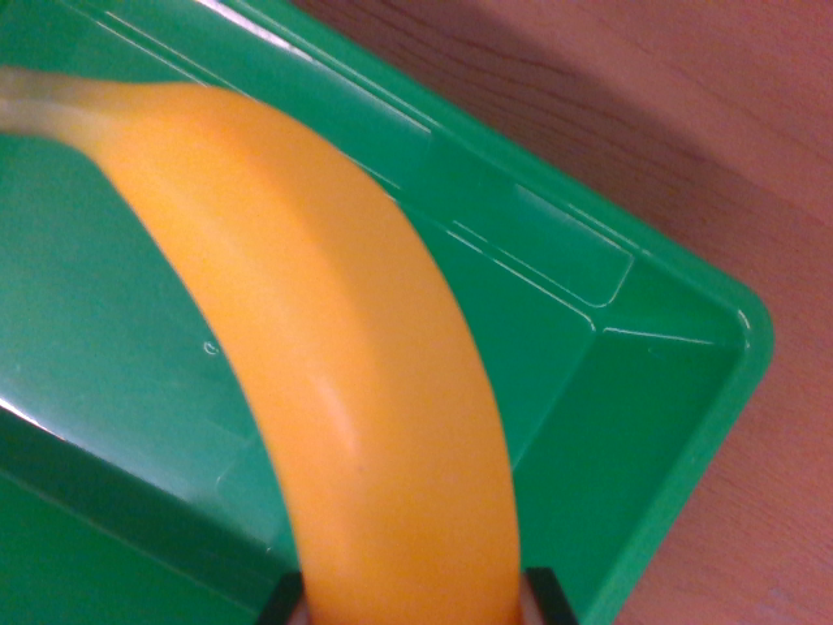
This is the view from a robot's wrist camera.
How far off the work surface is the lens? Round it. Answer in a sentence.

The lens's height over the work surface is 43 cm.

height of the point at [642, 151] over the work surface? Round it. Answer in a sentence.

Relative to the work surface, the height of the point at [642, 151] is 0 cm.

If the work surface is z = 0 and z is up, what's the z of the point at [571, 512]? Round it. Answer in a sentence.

Measured up from the work surface, the point at [571, 512] is at 8 cm.

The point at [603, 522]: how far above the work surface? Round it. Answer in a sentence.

Measured up from the work surface, the point at [603, 522] is at 10 cm.

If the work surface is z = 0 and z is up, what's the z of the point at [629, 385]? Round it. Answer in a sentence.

The point at [629, 385] is 6 cm above the work surface.

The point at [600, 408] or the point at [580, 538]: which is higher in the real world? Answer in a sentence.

The one that's higher is the point at [580, 538].

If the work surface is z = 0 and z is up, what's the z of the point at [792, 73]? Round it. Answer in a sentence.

The point at [792, 73] is 0 cm above the work surface.

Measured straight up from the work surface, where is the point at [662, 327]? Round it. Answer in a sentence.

The point at [662, 327] is 7 cm above the work surface.

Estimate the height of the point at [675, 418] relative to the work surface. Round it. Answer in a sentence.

Measured up from the work surface, the point at [675, 418] is at 11 cm.

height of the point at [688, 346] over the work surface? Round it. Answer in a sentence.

Relative to the work surface, the height of the point at [688, 346] is 9 cm.

